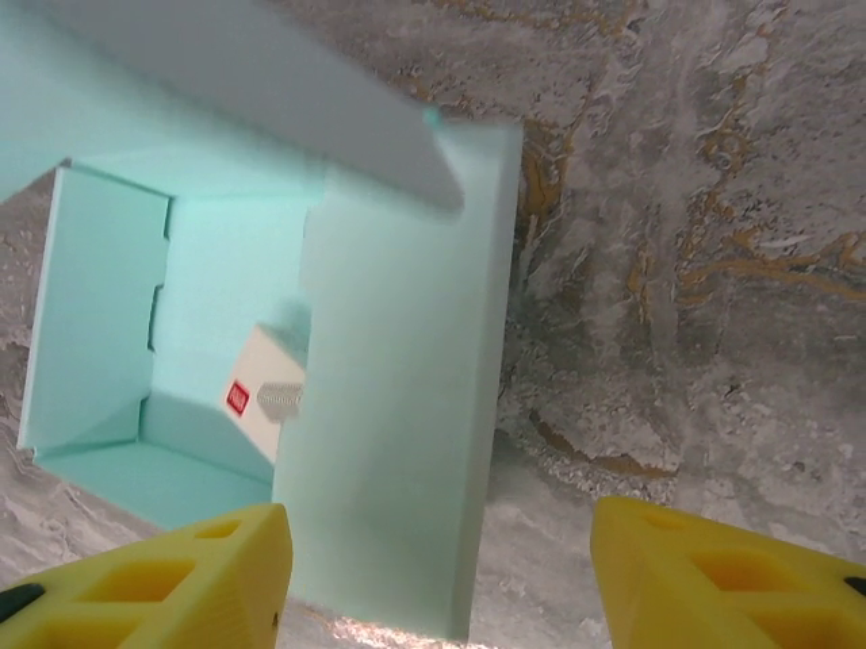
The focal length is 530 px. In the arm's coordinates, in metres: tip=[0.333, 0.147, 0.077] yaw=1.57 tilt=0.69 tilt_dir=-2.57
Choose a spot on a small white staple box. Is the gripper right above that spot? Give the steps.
Small white staple box: pixel (265, 381)
Going straight down, the gripper lands at: (458, 515)
Offset right in the image ≈ -0.071 m
Offset up in the image ≈ 0.027 m
Image right, in the arm's axes = (cos(yaw), sin(yaw)) = (cos(1.57), sin(1.57)) = (0.001, 1.000)
Image up, in the arm's axes = (-sin(yaw), cos(yaw)) = (-1.000, 0.001)
Move = offset right · image right + offset up · image up = -0.071 · (0.001, 1.000) + 0.027 · (-1.000, 0.001) = (-0.027, -0.071) m
Target = tip + move = (0.333, 0.147) + (-0.027, -0.071) = (0.306, 0.076) m
Length of the move = √((-0.027)² + (-0.071)²) = 0.076 m
Lined up (within 0.02 m)? 0.076 ≥ 0.02, so no
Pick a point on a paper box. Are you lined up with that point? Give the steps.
Paper box: pixel (241, 188)
Going straight down, the gripper lands at: (458, 515)
Offset right in the image ≈ -0.095 m
Offset up in the image ≈ 0.096 m
Image right, in the arm's axes = (cos(yaw), sin(yaw)) = (cos(1.57), sin(1.57)) = (0.001, 1.000)
Image up, in the arm's axes = (-sin(yaw), cos(yaw)) = (-1.000, 0.001)
Move = offset right · image right + offset up · image up = -0.095 · (0.001, 1.000) + 0.096 · (-1.000, 0.001) = (-0.096, -0.095) m
Target = tip + move = (0.333, 0.147) + (-0.096, -0.095) = (0.237, 0.052) m
Length of the move = √((-0.096)² + (-0.095)²) = 0.135 m
Lined up (within 0.02 m)? 0.135 ≥ 0.02, so no
